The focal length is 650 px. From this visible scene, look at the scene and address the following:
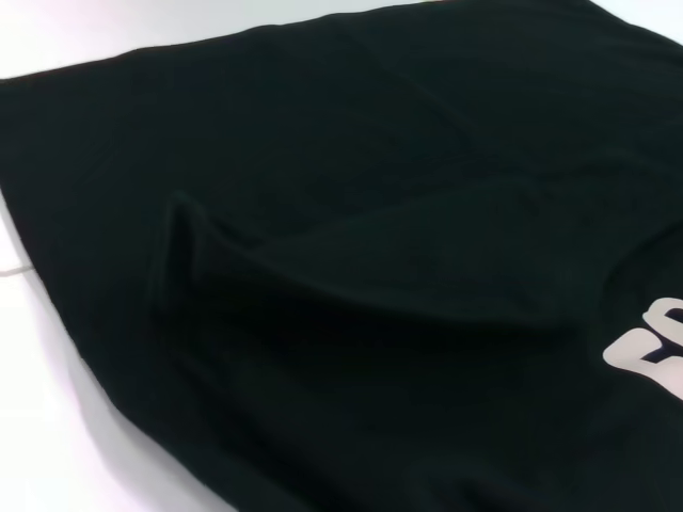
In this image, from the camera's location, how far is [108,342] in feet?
0.859

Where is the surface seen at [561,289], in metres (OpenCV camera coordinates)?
(0.105, 0.014, 0.302)

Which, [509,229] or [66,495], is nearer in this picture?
[66,495]

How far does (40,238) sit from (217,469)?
0.487 ft

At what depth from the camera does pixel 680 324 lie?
0.292 m

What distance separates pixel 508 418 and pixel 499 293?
0.067 metres

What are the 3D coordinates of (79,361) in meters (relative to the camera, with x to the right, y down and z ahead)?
(-0.100, 0.040, 0.257)

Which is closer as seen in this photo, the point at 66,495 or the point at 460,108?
the point at 66,495

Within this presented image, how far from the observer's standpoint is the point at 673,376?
266mm

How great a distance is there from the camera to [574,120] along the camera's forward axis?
42.2 centimetres

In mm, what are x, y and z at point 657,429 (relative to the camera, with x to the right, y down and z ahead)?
(120, 63, 245)

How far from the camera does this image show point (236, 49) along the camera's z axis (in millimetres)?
456

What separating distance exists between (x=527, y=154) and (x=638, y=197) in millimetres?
66

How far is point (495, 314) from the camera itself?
0.933 ft

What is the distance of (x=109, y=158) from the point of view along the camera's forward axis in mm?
350

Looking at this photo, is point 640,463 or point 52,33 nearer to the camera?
point 640,463

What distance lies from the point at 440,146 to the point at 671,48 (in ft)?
0.840

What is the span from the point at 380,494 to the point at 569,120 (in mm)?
298

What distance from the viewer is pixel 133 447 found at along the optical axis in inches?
9.09

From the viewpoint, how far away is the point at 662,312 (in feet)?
0.983

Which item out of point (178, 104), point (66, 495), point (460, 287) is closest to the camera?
point (66, 495)

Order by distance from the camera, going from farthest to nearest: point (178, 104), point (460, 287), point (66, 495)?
1. point (178, 104)
2. point (460, 287)
3. point (66, 495)

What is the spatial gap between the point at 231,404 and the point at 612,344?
164mm
